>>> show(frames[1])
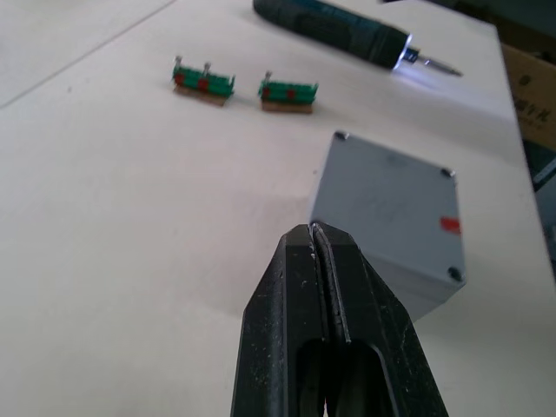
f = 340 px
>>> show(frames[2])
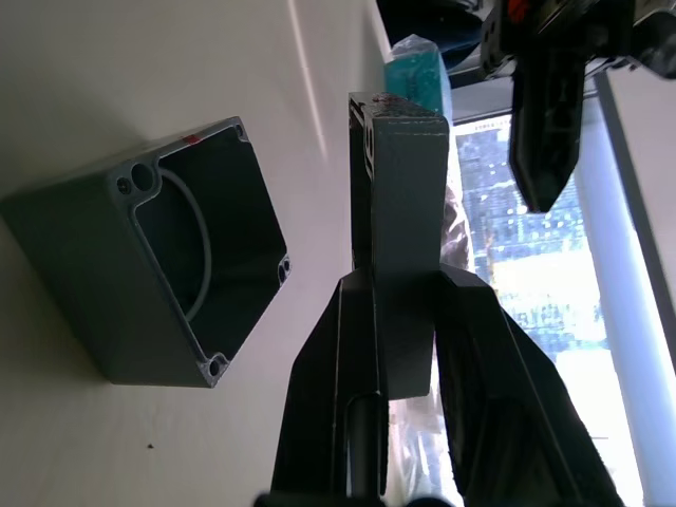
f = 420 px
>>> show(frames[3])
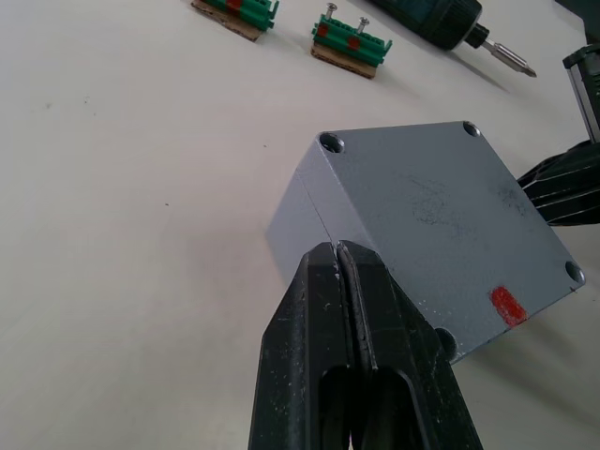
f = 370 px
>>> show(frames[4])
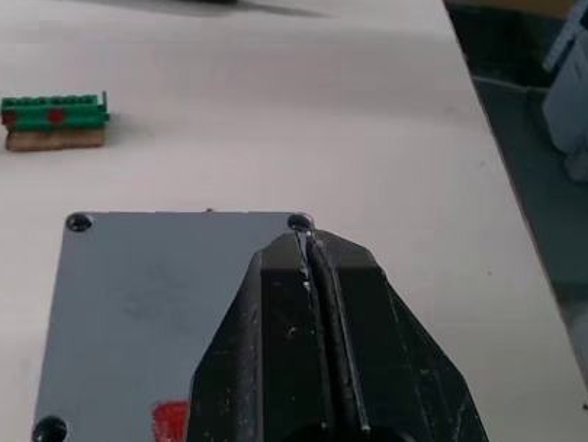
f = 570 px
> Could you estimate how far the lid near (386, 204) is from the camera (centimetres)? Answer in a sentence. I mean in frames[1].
Along the camera's viewing axis, the lid near (386, 204) is 16.6 centimetres out.
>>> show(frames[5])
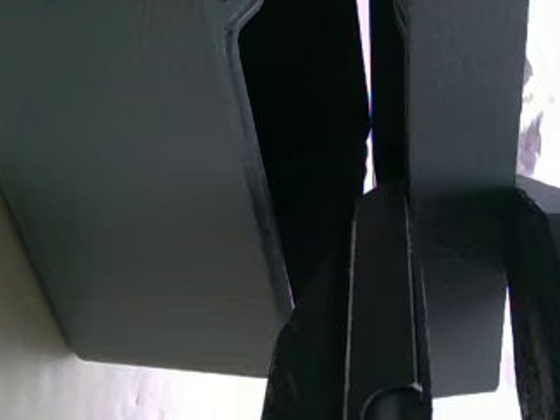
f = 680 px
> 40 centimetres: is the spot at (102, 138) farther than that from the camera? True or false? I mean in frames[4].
false
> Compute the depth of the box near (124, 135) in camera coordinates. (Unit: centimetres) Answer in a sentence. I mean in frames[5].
From the lens, the box near (124, 135) is about 9.5 centimetres away.
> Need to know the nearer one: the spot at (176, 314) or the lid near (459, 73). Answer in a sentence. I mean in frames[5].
Of the spot at (176, 314) and the lid near (459, 73), the lower depth value goes to the lid near (459, 73).
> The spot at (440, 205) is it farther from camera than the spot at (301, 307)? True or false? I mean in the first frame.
true
